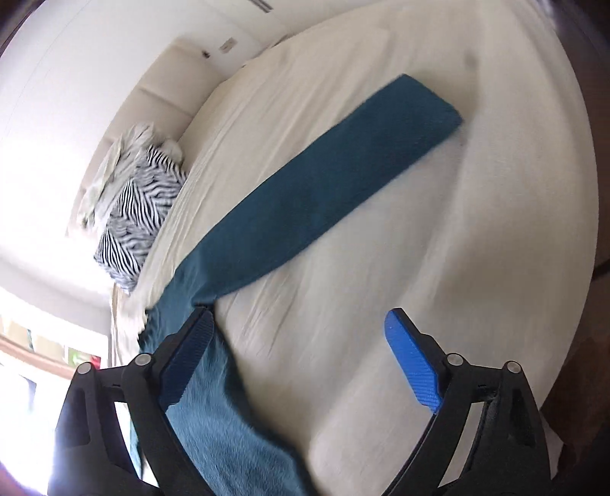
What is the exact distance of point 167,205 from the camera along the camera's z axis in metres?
0.78

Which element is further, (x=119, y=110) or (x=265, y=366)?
(x=119, y=110)

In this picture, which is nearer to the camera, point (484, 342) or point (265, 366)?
point (484, 342)

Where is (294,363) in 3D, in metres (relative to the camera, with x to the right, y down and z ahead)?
(-0.005, 0.113, 0.210)

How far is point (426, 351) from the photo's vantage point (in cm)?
7.3

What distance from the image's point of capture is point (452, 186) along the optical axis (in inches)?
6.75

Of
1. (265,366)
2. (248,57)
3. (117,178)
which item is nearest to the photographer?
(265,366)

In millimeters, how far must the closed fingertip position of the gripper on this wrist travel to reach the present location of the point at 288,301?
125

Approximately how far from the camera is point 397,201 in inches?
8.21

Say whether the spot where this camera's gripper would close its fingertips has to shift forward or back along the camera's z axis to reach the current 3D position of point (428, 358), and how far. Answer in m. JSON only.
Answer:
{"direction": "back", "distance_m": 0.061}

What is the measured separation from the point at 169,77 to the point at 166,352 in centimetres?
224.8

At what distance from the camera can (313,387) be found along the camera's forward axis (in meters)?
0.18

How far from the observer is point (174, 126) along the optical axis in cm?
160.8

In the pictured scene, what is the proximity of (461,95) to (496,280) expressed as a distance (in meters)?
0.21

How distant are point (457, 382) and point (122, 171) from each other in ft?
4.10

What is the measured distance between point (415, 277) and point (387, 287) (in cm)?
2.6

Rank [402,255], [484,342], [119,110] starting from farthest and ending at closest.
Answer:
[119,110]
[402,255]
[484,342]

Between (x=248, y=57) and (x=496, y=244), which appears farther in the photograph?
(x=248, y=57)

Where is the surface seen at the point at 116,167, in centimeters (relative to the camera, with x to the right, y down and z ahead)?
(-85.9, -37.3, 82.1)

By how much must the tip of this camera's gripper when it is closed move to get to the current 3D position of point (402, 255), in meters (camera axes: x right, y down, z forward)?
(0.086, -0.029, 0.058)

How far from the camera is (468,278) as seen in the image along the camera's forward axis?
14.0 cm

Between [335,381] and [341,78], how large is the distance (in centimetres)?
47.3

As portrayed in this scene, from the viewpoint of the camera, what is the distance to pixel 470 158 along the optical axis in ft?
0.54

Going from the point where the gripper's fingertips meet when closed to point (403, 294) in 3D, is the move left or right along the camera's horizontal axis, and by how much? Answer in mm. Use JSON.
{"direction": "right", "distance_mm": 82}

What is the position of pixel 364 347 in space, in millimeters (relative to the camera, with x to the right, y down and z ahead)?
(54, 82, 178)

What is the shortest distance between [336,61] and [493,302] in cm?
53.2

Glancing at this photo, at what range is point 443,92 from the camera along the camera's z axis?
7.94 inches
